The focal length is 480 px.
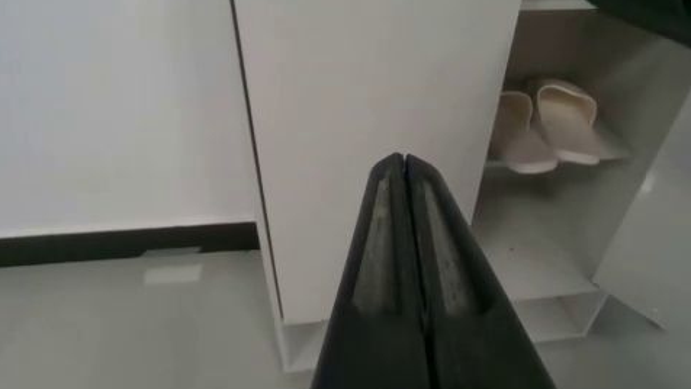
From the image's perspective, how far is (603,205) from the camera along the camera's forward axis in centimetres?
65.7

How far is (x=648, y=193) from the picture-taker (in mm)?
575

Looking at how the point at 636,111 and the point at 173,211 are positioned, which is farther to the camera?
the point at 173,211

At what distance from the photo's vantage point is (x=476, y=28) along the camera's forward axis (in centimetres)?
42.7

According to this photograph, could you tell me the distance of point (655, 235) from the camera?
1.924 feet

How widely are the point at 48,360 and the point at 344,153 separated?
0.616m

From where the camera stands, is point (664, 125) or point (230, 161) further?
point (230, 161)

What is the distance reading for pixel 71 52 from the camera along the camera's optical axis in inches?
26.28

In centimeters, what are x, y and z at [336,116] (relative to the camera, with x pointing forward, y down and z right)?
(47.1, -7.8, -0.8)

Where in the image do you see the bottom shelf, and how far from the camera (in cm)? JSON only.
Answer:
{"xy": [527, 264], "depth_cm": 71.8}

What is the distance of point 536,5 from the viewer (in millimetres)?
441

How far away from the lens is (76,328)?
79.9cm

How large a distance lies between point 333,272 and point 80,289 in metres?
0.518

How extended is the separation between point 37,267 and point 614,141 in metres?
0.991

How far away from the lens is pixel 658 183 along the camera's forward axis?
561mm

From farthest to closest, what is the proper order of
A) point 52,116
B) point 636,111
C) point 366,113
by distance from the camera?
point 52,116, point 636,111, point 366,113

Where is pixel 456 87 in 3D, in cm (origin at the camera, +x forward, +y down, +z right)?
(46.3, -10.6, 11.1)

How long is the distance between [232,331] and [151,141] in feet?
1.104
